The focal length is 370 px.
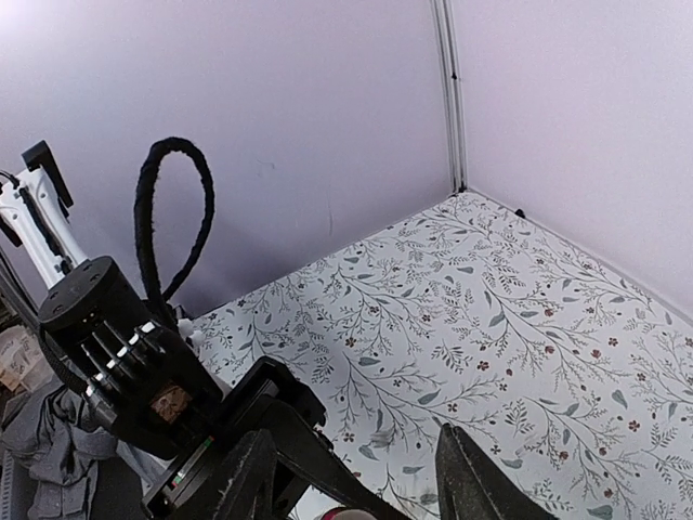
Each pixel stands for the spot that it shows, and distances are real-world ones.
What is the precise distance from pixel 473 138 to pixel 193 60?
62.0 cm

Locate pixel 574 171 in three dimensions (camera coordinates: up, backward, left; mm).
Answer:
(159, -581, -418)

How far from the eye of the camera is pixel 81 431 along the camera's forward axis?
15.42 inches

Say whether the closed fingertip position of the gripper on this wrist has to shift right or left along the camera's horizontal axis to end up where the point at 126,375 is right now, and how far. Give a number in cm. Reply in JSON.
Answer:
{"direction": "left", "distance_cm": 6.0}

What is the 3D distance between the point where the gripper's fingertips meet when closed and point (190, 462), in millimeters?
89

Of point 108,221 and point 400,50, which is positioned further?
point 400,50

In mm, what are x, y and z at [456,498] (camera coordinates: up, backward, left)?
(-63, -79, -28)

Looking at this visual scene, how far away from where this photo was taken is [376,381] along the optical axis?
50.4cm

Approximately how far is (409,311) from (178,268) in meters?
0.458

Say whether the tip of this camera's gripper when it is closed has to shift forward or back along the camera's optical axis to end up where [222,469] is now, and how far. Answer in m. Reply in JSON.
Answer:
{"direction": "back", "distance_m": 0.022}

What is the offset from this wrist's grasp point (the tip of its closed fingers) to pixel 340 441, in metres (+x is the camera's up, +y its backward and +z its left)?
(-0.185, -0.345, 0.011)

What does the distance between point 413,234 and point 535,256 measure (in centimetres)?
25.8

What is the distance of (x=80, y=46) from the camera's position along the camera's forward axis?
0.420 m

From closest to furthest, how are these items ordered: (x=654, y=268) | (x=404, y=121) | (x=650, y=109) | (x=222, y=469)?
(x=222, y=469), (x=650, y=109), (x=654, y=268), (x=404, y=121)

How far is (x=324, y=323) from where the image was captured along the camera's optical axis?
61.8 centimetres

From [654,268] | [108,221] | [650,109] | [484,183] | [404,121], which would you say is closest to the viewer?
[650,109]

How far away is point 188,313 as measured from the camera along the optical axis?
29.45 inches

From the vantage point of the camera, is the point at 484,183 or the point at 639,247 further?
the point at 484,183

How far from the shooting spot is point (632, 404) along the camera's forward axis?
1.190 ft

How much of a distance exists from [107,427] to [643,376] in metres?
0.586

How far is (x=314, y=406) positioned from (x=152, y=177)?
13.7 centimetres

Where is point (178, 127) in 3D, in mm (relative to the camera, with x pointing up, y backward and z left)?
(228, -572, 296)

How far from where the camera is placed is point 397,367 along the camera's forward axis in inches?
20.27

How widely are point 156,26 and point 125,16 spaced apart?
0.194ft

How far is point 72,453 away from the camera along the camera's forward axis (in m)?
0.426

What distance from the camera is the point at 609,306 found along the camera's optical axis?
498 millimetres
